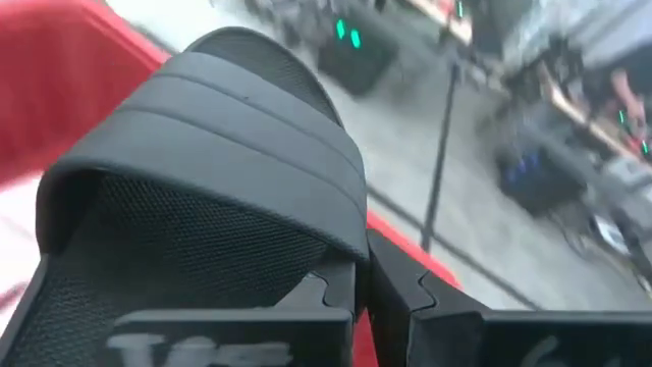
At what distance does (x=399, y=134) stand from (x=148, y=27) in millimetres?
1980

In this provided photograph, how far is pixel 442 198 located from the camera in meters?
2.522

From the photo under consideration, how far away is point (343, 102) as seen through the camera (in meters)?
2.694

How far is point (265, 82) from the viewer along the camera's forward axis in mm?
111

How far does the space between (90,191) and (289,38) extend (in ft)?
9.934

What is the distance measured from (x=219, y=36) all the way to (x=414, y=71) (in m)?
2.870

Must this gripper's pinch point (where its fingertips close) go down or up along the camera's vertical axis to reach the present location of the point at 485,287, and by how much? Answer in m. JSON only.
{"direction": "down", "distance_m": 0.652}

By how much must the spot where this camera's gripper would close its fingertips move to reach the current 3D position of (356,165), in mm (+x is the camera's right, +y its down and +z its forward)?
(-1, -25, 7)

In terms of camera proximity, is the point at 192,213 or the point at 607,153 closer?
the point at 192,213

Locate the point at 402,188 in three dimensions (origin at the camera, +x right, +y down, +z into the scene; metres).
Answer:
(0.542, 0.017, 2.378)

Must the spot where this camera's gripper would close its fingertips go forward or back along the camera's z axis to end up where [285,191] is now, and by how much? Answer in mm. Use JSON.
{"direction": "back", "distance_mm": 22}

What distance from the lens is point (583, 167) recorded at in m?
2.895

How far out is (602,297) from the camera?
2.721 meters

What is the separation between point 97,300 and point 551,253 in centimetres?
337.1

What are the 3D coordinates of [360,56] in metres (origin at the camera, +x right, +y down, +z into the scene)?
(0.259, -1.016, 2.604)

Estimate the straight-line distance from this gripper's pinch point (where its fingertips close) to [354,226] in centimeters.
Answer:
1.6

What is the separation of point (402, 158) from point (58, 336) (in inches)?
103.09

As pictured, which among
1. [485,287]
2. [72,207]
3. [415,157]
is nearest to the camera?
[72,207]

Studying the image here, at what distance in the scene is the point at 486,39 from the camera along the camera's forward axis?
3.828 meters

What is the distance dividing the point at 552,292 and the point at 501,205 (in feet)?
2.528

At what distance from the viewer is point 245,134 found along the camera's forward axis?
0.301ft

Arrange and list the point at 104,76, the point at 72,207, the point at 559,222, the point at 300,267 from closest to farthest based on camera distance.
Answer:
the point at 72,207 < the point at 300,267 < the point at 104,76 < the point at 559,222

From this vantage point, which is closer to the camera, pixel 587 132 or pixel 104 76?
pixel 104 76

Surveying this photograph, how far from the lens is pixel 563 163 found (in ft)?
9.111

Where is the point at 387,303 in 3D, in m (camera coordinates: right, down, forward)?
(0.014, 0.026, 0.074)

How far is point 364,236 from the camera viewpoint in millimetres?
98

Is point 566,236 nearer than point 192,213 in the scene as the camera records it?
No
